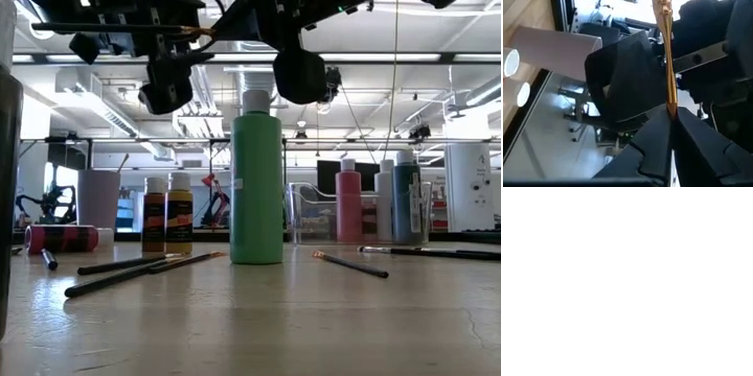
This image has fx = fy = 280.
How far from the spot at (561, 171) is the spot at (504, 134)?
[a] 399.0 centimetres
[b] 820.8 centimetres
a

Depth reading at the spot at (504, 134)?
[a] 51.0 centimetres
[b] 86.4 centimetres
a

How much distance separates the camera from the spot at (530, 95)?
[a] 103.2 centimetres
[b] 56.1 centimetres
[c] 16.6 centimetres
[d] 30.5 centimetres
b

Okay, the spot at (511, 143) versus the spot at (690, 69): which one's closer to the camera?
[a] the spot at (511, 143)
[b] the spot at (690, 69)
b

What is the depth value of the spot at (561, 171)?
[a] 739.0 centimetres
[b] 428.9 centimetres
b

Based on this photo, what's the distance between the spot at (690, 69) and the spot at (696, 35)?
[a] 2.2 centimetres
[b] 1.1 centimetres
a

